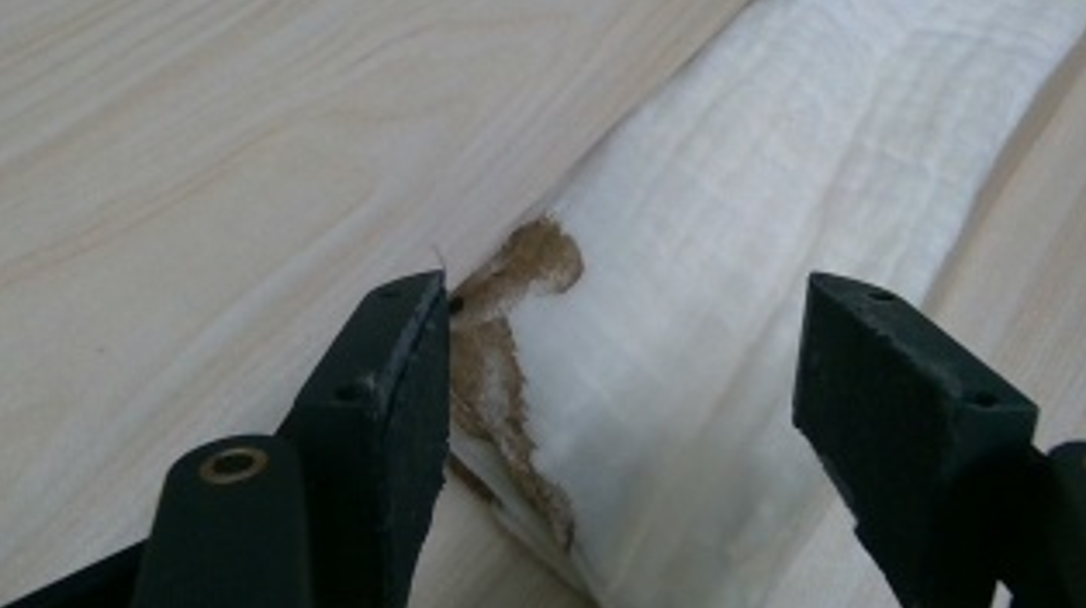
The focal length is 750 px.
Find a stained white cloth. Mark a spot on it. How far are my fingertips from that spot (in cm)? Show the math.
Where the fingertips would meet: pixel (624, 333), depth ≈ 11.4 cm
Stained white cloth: pixel (797, 164), depth ≈ 17.0 cm
Ahead = object depth - fingertip depth = 17.0 - 11.4 = 5.6 cm
Right of the fingertips ≈ 4.4 cm
Down from the fingertips ≈ -3.5 cm
Distance = √(ahead² + right² + down²) = √(5.6² + 4.4² + (-3.5)²) = 7.9 cm
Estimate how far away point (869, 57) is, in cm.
18.4
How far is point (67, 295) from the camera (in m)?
0.147
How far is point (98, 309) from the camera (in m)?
0.146
